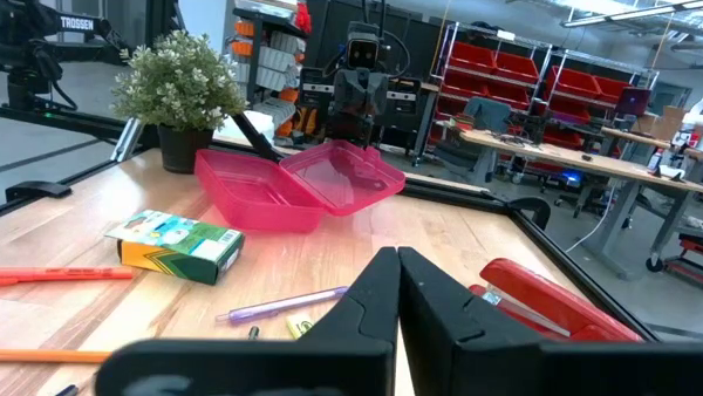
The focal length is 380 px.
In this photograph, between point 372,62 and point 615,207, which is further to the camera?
point 615,207

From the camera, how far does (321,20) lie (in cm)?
345.0

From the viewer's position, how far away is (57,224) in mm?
421

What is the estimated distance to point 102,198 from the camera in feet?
1.63

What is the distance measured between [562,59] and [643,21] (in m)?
1.05

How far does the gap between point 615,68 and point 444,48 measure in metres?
2.02

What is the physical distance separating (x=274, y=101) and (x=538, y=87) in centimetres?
308.6

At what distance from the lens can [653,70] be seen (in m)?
4.13

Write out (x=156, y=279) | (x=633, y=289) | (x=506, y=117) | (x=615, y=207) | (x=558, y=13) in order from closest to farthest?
(x=156, y=279), (x=633, y=289), (x=615, y=207), (x=506, y=117), (x=558, y=13)

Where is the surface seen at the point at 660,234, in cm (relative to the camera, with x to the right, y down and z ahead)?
(231.4, 27.7, 278.6)

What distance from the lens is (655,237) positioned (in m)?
3.12

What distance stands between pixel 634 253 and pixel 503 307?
11.263ft

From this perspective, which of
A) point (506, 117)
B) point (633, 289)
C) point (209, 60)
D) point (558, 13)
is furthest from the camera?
point (558, 13)

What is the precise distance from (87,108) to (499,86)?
4201mm

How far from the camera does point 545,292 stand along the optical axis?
387mm

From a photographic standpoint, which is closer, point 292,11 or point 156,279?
point 156,279

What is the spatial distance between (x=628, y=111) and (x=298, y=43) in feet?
11.13

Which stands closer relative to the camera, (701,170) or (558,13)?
(701,170)

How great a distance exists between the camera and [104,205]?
482 millimetres

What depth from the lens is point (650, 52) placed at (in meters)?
4.28

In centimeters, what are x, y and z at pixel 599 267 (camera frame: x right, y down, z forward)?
(180.8, 50.9, 272.6)

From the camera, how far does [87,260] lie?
37.4 centimetres

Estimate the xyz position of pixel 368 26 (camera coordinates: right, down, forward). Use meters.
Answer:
(0.028, -0.279, 0.613)
